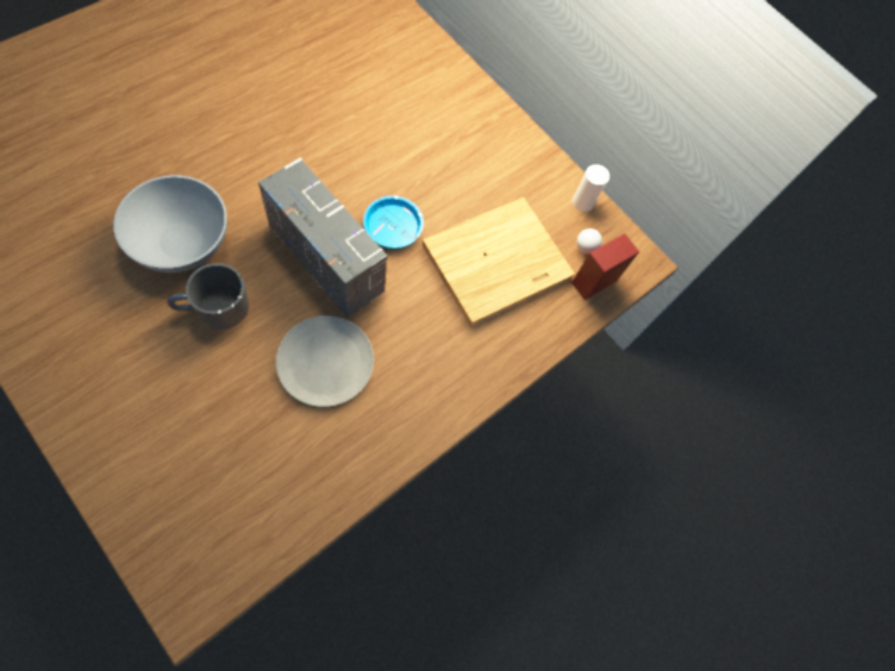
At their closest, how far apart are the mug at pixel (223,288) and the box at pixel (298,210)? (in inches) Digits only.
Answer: 3.9
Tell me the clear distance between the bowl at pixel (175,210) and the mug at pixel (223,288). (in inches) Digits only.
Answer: 0.6
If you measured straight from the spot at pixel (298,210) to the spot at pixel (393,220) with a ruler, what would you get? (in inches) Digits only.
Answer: 7.8
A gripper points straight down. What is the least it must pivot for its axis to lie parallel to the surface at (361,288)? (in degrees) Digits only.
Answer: 0
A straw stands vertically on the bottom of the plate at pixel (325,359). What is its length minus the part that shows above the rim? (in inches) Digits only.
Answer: 0.3
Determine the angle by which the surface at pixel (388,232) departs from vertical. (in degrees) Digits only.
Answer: 90
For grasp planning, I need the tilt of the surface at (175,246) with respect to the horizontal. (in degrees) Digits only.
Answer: 0
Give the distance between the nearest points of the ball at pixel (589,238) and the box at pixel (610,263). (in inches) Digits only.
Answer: 0.8
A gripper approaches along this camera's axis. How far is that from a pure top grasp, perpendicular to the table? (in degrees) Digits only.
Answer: 23
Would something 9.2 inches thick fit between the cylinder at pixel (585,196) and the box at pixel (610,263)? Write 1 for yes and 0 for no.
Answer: 0
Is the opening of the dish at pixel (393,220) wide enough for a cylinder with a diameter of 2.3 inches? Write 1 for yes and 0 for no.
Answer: 1
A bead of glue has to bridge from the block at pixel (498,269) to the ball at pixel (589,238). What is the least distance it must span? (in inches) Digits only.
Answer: 1.5
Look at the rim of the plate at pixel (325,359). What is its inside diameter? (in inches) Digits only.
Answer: 5.7
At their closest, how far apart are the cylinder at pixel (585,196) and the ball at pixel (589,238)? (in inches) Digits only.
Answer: 2.1
